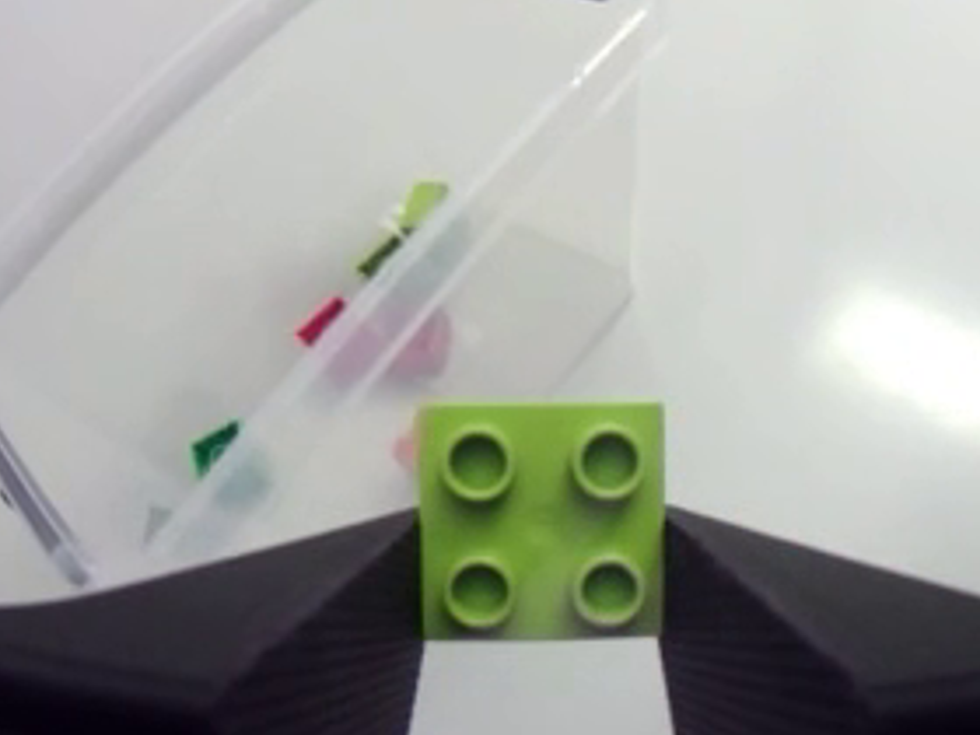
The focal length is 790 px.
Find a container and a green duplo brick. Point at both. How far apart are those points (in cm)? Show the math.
Container: pixel (313, 253), depth ≈ 40.6 cm
Green duplo brick: pixel (540, 474), depth ≈ 9.9 cm
Difference across the image ≈ 13.1 cm
Depth difference = 40.6 − 9.9 = 30.7 cm
Straight-line distance = √(difference across the image² + depth difference²) = √(13.1² + 30.7²) = 33.4 cm
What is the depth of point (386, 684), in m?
0.079
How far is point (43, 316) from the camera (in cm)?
29.2
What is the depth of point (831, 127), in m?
0.444
